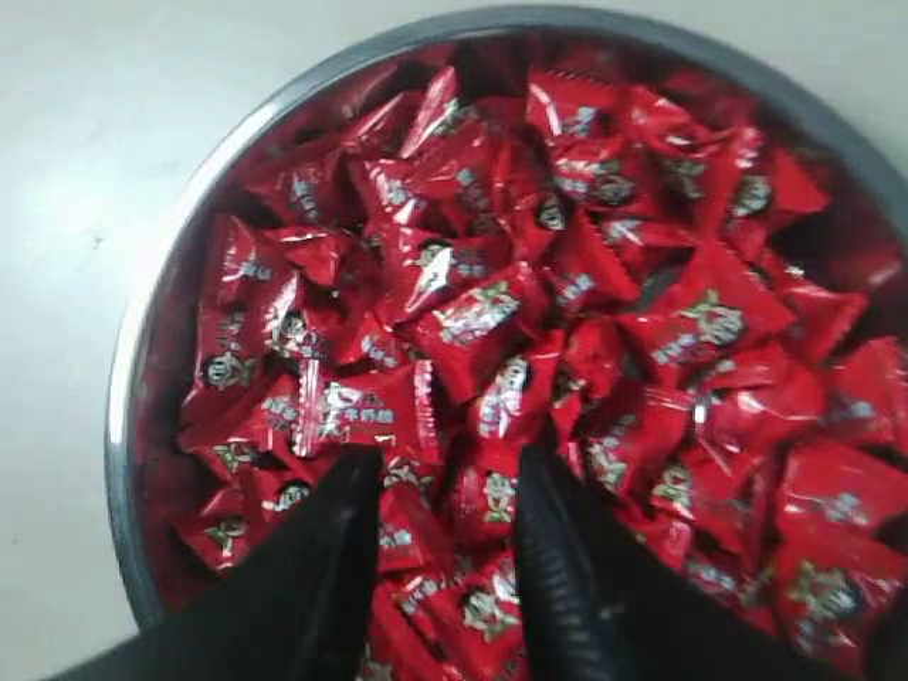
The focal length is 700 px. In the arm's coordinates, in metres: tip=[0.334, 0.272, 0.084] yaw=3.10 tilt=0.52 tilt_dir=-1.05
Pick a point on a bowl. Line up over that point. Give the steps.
Bowl: at (853, 247)
Going straight down, the gripper lands at: (529, 444)
Error right in the image ~ 0.083 m
Error up in the image ~ 0.054 m
Image right, in the arm's axes = (cos(yaw), sin(yaw)) = (cos(3.10), sin(3.10)) = (-0.999, 0.042)
Image up, in the arm's axes = (-sin(yaw), cos(yaw)) = (-0.042, -0.999)
Move = error right * image right + error up * image up = 0.083 * (-0.999, 0.042) + 0.054 * (-0.042, -0.999) = (-0.085, -0.050) m
Goal = tip + move = (0.334, 0.272) + (-0.085, -0.050) = (0.249, 0.222) m
Distance to move = sqrt((-0.085)**2 + (-0.050)**2) = 0.099 m
Lined up before moving (within 0.02 m)? 0.099 >= 0.02, so no
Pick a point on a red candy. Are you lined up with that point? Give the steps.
Red candy: at (717, 311)
Going straight down, the gripper lands at: (529, 444)
Error right in the image ~ 0.050 m
Error up in the image ~ 0.038 m
Image right, in the arm's axes = (cos(yaw), sin(yaw)) = (cos(3.10), sin(3.10)) = (-0.999, 0.042)
Image up, in the arm's axes = (-sin(yaw), cos(yaw)) = (-0.042, -0.999)
Move = error right * image right + error up * image up = 0.050 * (-0.999, 0.042) + 0.038 * (-0.042, -0.999) = (-0.052, -0.036) m
Goal = tip + move = (0.334, 0.272) + (-0.052, -0.036) = (0.282, 0.236) m
Distance to move = sqrt((-0.052)**2 + (-0.036)**2) = 0.063 m
Lined up (within 0.02 m)? 0.063 >= 0.02, so no
